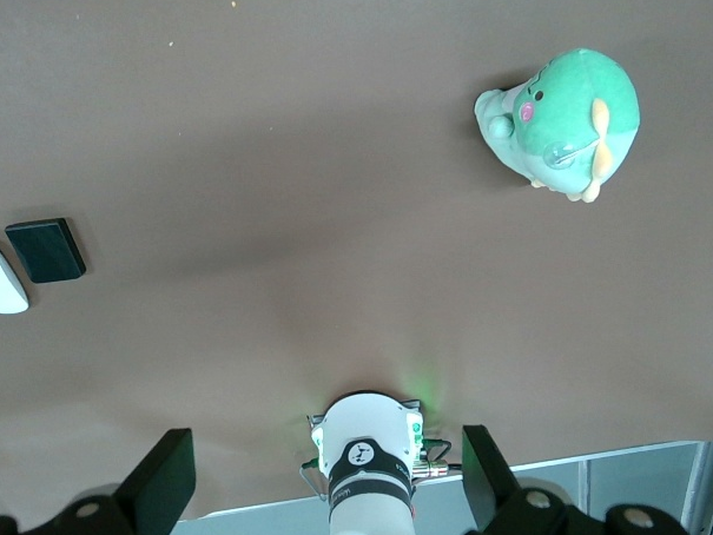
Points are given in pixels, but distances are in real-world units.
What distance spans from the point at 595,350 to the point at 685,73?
1.307 ft

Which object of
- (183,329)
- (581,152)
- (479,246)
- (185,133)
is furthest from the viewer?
(183,329)

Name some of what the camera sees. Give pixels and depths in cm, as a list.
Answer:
- mouse (0,278): 62.3 cm
- phone (45,250): 60.0 cm

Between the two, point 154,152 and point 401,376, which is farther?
point 401,376

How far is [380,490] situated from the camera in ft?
1.958

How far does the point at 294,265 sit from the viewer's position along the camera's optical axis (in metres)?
0.631

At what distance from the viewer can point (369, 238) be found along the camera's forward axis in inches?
24.14

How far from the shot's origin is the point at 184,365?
707 millimetres

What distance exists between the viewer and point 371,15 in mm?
493

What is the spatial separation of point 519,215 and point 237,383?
1.619 ft

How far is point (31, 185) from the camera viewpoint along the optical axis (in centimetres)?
57.5

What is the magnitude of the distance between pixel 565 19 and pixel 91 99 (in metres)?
0.544

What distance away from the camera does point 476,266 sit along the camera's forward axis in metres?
0.635

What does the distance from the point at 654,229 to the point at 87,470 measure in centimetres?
100.0

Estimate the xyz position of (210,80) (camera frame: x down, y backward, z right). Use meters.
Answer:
(-0.214, -0.521, -0.167)

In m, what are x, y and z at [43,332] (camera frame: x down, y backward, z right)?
(0.098, -0.676, -0.468)

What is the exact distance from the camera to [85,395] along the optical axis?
2.400 ft

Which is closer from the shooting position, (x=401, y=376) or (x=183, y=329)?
(x=183, y=329)
